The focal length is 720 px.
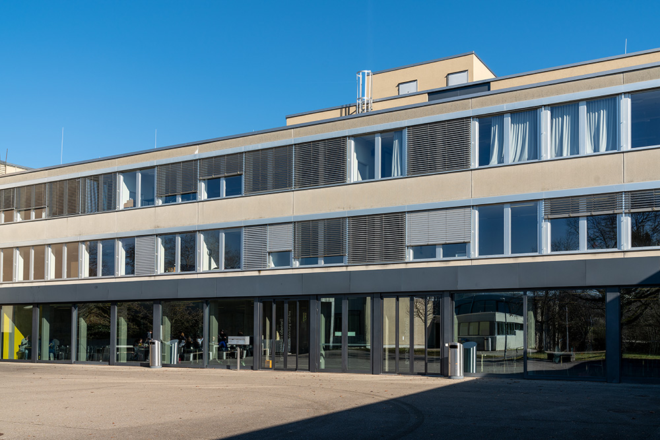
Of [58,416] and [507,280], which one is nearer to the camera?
[58,416]

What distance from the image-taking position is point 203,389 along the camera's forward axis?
19.7 m

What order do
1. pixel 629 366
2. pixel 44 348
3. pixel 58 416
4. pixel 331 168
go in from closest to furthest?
pixel 58 416 → pixel 629 366 → pixel 331 168 → pixel 44 348

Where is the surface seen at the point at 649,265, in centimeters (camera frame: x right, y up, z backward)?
(902, -129, -2028)

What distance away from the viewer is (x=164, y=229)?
3038 cm

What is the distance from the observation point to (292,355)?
87.1 ft

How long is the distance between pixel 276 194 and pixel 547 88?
10.7 metres

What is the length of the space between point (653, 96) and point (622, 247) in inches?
175

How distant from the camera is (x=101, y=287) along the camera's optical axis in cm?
3173

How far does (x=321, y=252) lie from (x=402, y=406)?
451 inches

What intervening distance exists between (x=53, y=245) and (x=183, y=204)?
8.30 m

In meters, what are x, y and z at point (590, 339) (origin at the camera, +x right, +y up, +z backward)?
(7.72, -3.54, -21.27)

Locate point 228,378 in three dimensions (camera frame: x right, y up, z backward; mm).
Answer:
(-3380, -5251, -23781)

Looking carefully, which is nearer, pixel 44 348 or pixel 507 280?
pixel 507 280

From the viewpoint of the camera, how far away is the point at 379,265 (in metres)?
25.0

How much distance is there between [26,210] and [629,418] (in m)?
30.5

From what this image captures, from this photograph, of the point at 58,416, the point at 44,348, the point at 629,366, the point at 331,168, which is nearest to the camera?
the point at 58,416

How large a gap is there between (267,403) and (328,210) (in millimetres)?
11171

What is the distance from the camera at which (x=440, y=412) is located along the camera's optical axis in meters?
14.3

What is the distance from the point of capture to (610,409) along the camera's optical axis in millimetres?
14711

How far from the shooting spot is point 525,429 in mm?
12188

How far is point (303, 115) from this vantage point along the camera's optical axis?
32.8m
